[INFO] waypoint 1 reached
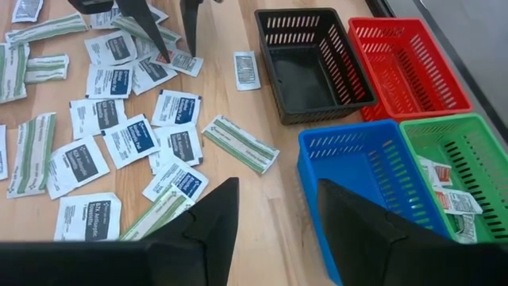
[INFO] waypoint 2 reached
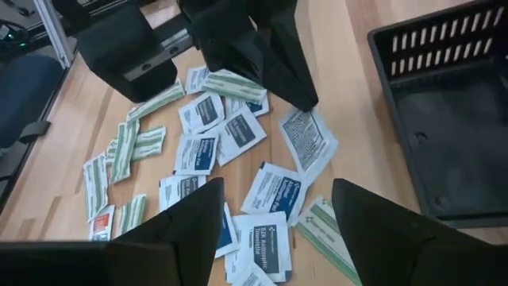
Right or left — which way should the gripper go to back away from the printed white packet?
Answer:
right
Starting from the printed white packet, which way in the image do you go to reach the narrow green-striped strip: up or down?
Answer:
down
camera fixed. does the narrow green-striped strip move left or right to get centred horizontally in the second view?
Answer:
left
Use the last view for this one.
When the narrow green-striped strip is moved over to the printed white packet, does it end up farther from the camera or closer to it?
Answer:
farther
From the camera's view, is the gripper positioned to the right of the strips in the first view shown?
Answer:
yep
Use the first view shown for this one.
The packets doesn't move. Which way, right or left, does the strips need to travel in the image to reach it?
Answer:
left
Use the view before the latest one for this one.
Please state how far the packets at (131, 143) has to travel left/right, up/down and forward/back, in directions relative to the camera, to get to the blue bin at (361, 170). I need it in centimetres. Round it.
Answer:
right by 26, then down by 3, then forward by 2
